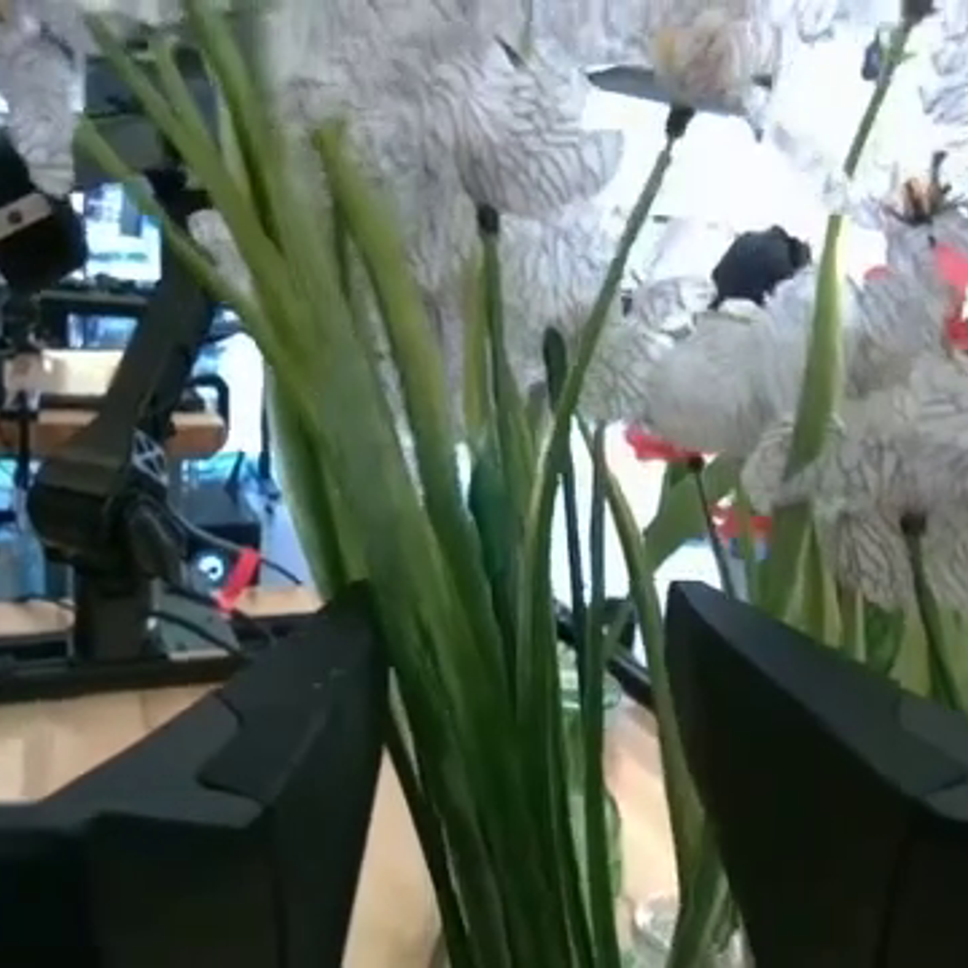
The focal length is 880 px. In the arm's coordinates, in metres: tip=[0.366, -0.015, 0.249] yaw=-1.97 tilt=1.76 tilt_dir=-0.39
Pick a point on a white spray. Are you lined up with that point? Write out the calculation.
White spray: at (498, 404)
Going straight down, the gripper lands at: (550, 625)
Error right in the picture ≈ -0.009 m
Error up in the picture ≈ 0.001 m
Picture right, in the arm's axes = (cos(yaw), sin(yaw)) = (cos(-1.97), sin(-1.97)) = (-0.389, -0.921)
Picture up, in the arm's axes = (-sin(yaw), cos(yaw)) = (0.921, -0.389)
Move = error right × picture right + error up × picture up = -0.009 × (-0.389, -0.921) + 0.001 × (0.921, -0.389) = (0.004, 0.008) m
New position = tip + move = (0.366, -0.015) + (0.004, 0.008) = (0.370, -0.007) m
Length of the move = √(0.004² + 0.008²) = 0.009 m
Lined up (within 0.02 m)? 0.009 < 0.02, so yes
